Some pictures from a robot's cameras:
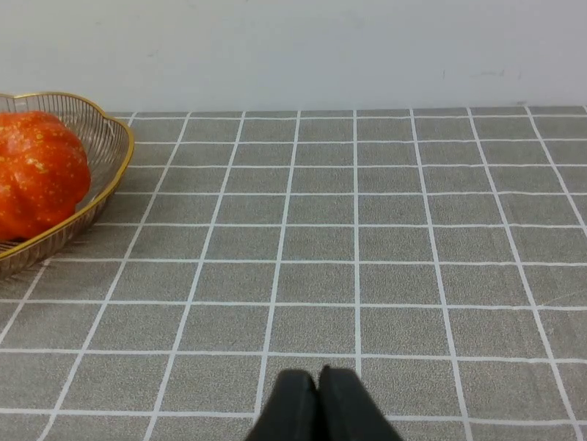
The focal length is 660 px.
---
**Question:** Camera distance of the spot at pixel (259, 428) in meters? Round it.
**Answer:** 0.09

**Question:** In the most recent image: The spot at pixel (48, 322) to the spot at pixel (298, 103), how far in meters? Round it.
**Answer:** 0.30

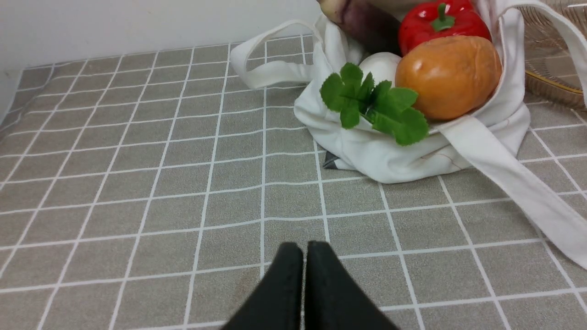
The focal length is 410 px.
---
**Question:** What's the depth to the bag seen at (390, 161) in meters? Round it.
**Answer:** 0.31

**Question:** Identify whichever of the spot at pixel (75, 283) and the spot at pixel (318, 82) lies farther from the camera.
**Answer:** spot at pixel (318, 82)

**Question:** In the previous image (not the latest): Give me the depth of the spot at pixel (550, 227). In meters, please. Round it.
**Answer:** 0.41

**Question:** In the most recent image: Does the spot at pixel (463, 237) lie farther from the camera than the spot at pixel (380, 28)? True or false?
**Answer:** false

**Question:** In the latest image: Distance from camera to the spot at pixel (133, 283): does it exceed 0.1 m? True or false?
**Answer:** true

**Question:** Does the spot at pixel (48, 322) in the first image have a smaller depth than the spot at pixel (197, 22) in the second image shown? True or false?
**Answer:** true

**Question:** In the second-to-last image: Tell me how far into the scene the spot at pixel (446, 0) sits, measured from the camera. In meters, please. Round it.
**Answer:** 0.51

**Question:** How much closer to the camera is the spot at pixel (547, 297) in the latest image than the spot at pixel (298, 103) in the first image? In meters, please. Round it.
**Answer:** 0.32

